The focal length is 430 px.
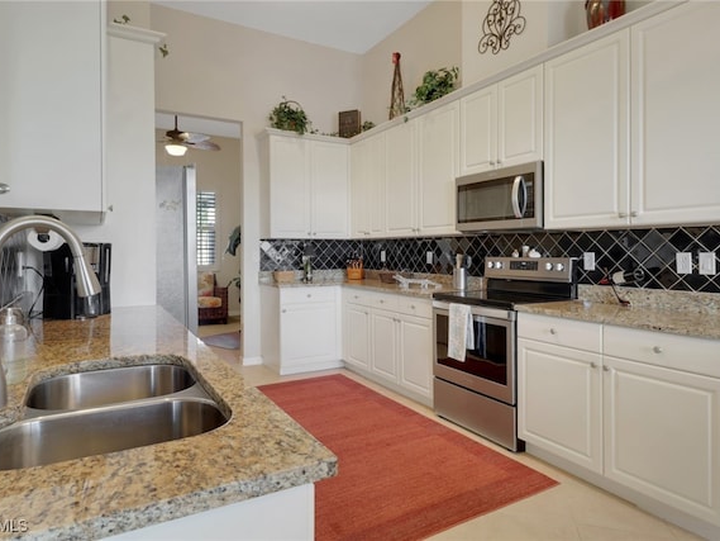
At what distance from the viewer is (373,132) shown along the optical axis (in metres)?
4.50

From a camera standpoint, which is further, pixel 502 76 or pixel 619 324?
pixel 502 76

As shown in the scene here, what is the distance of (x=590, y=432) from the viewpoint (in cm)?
226

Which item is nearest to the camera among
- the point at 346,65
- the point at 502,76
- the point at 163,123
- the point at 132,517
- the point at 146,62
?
the point at 132,517

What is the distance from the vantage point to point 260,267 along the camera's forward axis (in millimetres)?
4776

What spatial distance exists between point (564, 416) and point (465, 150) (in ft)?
6.63

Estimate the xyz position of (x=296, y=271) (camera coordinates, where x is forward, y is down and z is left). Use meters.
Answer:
(4.94, 0.01, 0.74)

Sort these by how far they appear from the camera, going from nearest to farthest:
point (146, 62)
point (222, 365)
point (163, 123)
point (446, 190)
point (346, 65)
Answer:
point (222, 365) < point (146, 62) < point (446, 190) < point (346, 65) < point (163, 123)

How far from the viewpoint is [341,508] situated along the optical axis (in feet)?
6.89

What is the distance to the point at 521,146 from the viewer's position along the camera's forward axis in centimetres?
294

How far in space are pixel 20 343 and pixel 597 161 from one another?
283cm

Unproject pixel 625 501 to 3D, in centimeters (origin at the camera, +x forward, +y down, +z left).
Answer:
(219, 115, -132)

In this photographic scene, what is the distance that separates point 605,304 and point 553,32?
181 cm

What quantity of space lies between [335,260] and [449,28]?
269 cm

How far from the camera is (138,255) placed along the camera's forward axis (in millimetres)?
2696

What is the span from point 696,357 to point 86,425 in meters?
2.23

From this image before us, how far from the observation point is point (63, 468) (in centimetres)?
65

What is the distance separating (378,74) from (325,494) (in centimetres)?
454

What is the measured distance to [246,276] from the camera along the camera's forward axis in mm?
4686

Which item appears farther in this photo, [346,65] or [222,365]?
[346,65]

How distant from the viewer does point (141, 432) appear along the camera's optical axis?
1.05m

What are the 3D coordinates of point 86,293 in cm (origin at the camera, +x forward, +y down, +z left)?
(86, 5, 56)

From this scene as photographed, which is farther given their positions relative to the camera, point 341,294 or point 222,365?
point 341,294
